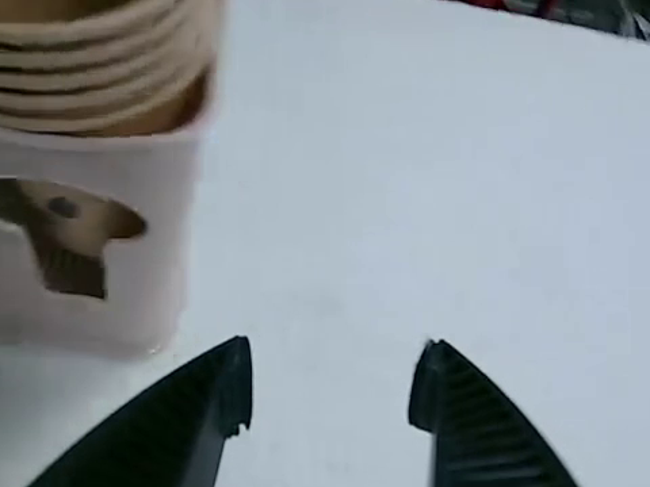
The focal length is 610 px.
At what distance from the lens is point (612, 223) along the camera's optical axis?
1.269 ft

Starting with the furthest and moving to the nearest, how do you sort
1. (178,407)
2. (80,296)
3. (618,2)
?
(618,2)
(80,296)
(178,407)

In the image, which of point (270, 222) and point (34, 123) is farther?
point (270, 222)

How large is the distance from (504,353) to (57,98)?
265 mm

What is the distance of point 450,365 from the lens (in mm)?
124

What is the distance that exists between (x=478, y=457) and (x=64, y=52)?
98 mm

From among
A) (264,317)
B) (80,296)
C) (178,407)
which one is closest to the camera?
(178,407)

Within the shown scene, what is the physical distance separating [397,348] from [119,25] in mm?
229

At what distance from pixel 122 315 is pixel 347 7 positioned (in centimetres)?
27.5

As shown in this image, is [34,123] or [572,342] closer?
[34,123]

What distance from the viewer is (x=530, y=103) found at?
0.418 m

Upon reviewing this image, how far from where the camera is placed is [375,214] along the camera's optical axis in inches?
13.41

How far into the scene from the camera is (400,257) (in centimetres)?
33.1

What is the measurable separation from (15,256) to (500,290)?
24.7 cm

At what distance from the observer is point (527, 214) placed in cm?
37.1

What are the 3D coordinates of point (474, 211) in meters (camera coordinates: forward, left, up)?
(0.361, -0.087, 0.018)

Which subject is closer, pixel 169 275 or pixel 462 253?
pixel 169 275

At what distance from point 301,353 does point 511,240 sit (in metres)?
0.148

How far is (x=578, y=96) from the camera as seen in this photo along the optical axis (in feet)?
1.428

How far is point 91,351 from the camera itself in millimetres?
262

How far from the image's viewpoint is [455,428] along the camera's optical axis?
103mm

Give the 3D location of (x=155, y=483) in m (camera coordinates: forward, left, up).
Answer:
(0.088, 0.025, -0.035)

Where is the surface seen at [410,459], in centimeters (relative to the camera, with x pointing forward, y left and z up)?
(28.0, -4.0, -10.0)
